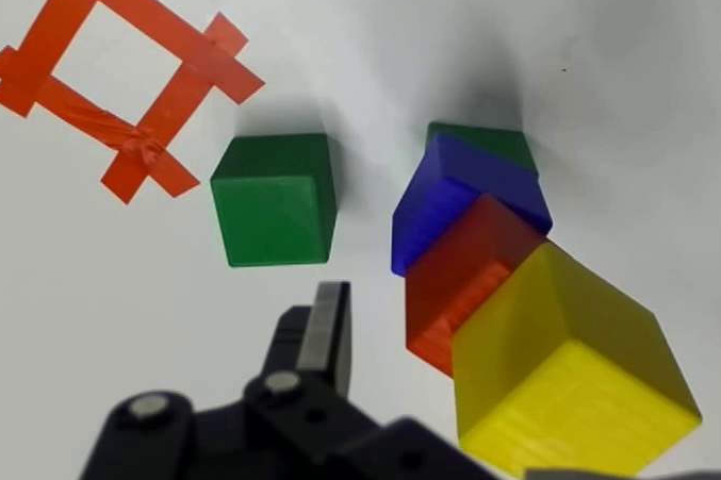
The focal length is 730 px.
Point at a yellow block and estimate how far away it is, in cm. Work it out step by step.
Position in the image: (575, 400)
Edge pixels: (480, 307), (644, 465)
Size in the image = √((644 − 480)² + (465 − 307)²) = 228 px
Real size ≈ 6.6 cm
Distance = focal length × real size / size in the image = 730 × 6.6 / 228 = 21.1 cm
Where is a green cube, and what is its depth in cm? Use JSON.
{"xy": [272, 184], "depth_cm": 33.3}
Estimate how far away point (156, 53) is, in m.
0.355
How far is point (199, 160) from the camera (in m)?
0.382
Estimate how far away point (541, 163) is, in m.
0.382
